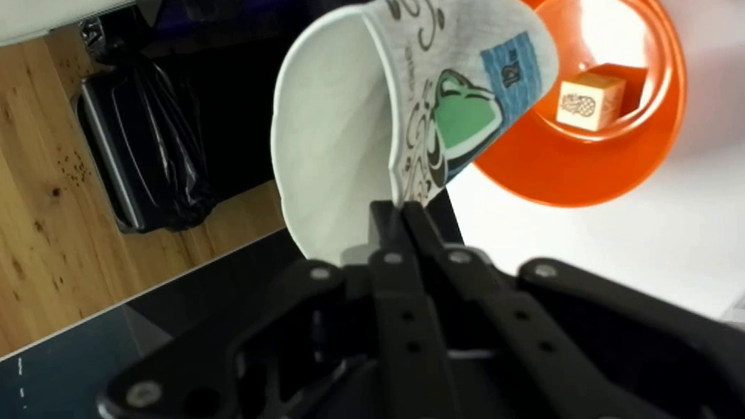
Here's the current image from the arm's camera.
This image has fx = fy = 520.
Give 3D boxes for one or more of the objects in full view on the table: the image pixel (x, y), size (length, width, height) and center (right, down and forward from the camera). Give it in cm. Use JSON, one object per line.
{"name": "wooden block", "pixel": [589, 101], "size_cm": [3.3, 3.3, 3.5], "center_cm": [15.7, -8.0, 39.1]}

